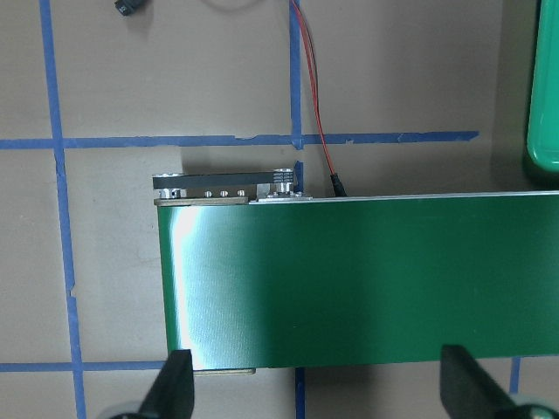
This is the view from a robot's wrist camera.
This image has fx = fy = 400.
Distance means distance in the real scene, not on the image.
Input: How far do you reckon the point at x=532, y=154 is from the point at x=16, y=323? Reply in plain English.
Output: Going straight from the point at x=532, y=154 to the point at x=16, y=323 covers 22.1 in.
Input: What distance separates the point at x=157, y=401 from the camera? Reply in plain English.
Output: By my estimate, the point at x=157, y=401 is 4.4 in from the camera.
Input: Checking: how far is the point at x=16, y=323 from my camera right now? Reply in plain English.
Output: The estimated depth of the point at x=16, y=323 from the camera is 17.0 in.
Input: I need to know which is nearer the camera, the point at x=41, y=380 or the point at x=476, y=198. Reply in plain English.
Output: Of the point at x=476, y=198 and the point at x=41, y=380, the one nearer the lens is the point at x=476, y=198.
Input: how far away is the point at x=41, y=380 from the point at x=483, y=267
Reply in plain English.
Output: The straight-line distance between the point at x=483, y=267 and the point at x=41, y=380 is 18.5 in.
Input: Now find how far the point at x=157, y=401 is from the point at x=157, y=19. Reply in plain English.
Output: The direct distance between the point at x=157, y=19 and the point at x=157, y=401 works out to 14.8 in.
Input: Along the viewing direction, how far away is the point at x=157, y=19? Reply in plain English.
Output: From the lens, the point at x=157, y=19 is about 15.4 in away.
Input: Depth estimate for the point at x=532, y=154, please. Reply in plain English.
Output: Along the camera's viewing axis, the point at x=532, y=154 is 15.7 in out.
